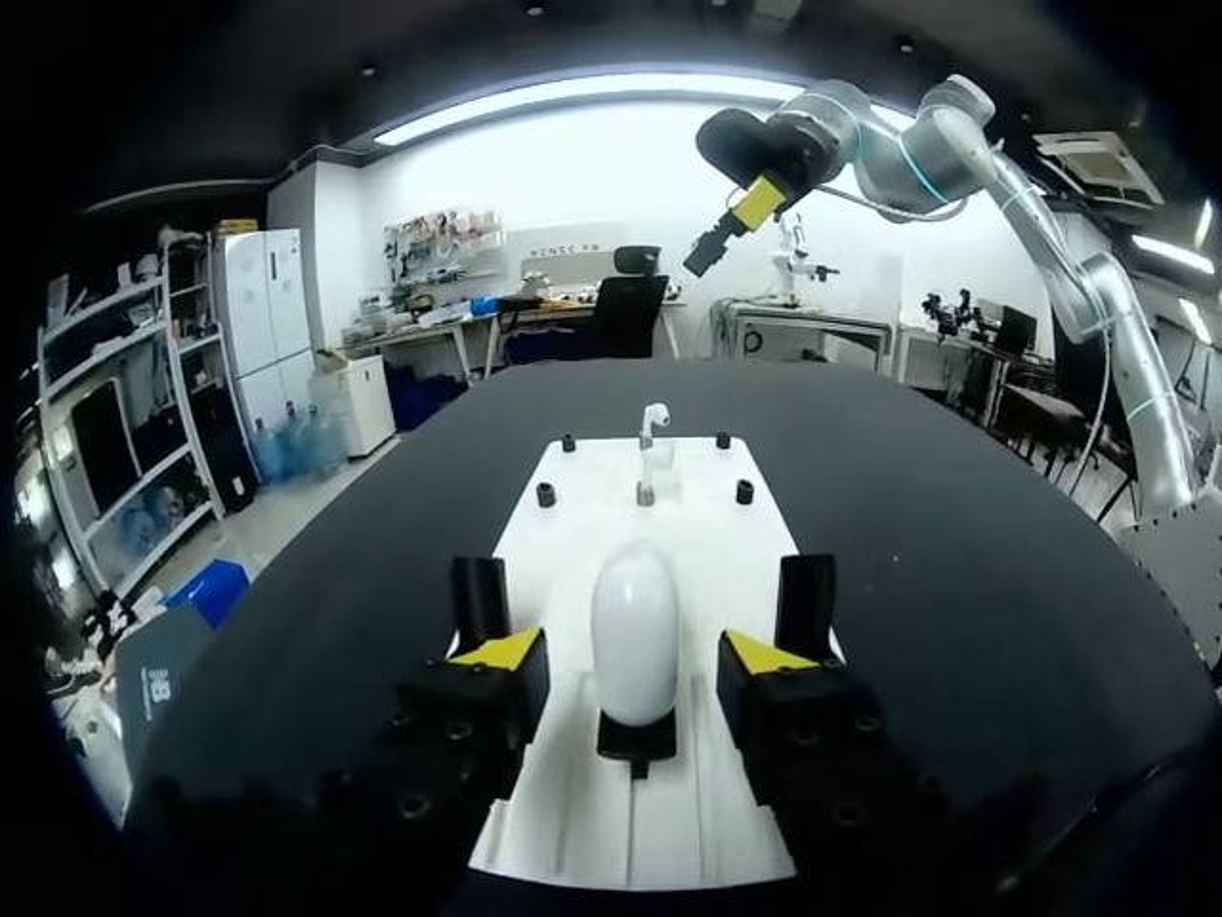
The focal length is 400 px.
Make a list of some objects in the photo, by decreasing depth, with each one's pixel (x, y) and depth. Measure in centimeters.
white desk: [455, 331]; 239.2 cm
white cabinet: [356, 396]; 207.0 cm
black office chair: [623, 319]; 195.0 cm
black cylindrical knob: [478, 585]; 13.3 cm
white egg-shaped object: [634, 597]; 9.5 cm
white rectangular board: [573, 816]; 8.8 cm

